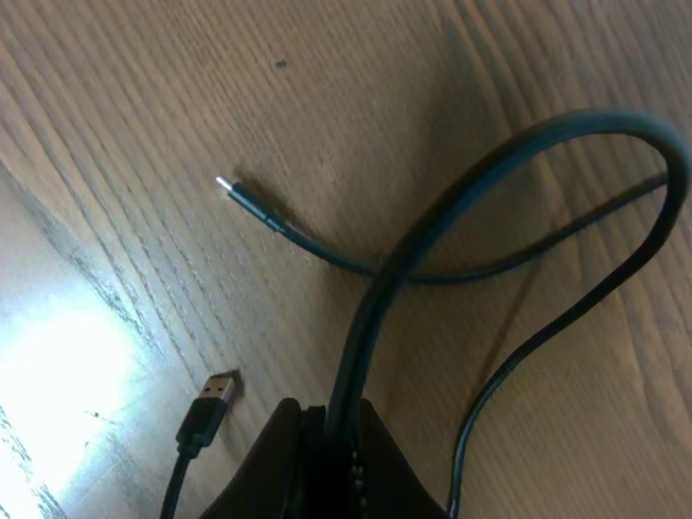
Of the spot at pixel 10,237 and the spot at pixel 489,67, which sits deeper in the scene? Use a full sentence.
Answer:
Measured from the camera, the farther of the spot at pixel 10,237 and the spot at pixel 489,67 is the spot at pixel 489,67.
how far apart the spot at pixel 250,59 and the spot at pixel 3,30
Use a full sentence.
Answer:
The distance of the spot at pixel 250,59 from the spot at pixel 3,30 is about 9.6 centimetres.
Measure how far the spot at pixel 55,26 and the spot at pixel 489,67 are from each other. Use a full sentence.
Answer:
Taking depth into account, the spot at pixel 55,26 and the spot at pixel 489,67 are 18.6 centimetres apart.
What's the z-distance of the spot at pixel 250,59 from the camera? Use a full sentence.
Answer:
The spot at pixel 250,59 sits 19.7 centimetres from the camera.
